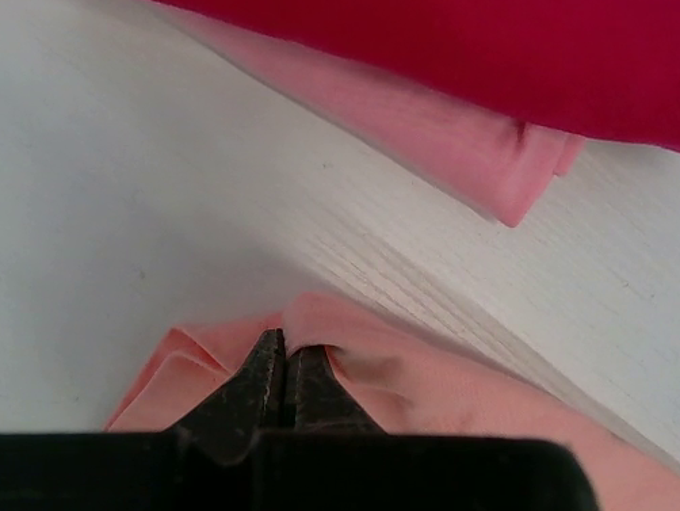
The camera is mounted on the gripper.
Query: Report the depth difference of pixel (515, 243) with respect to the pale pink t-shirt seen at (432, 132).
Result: approximately 2.6 centimetres
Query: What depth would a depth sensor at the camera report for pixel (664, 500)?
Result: approximately 19.4 centimetres
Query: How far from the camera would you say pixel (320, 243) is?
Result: approximately 17.7 centimetres
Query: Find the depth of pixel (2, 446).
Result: approximately 3.3 centimetres
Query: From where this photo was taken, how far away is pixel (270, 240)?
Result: approximately 17.4 centimetres
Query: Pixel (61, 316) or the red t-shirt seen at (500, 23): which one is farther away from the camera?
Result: pixel (61, 316)
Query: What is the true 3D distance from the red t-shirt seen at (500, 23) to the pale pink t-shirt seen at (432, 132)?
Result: approximately 3.9 centimetres
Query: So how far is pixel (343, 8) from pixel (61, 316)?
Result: approximately 12.5 centimetres
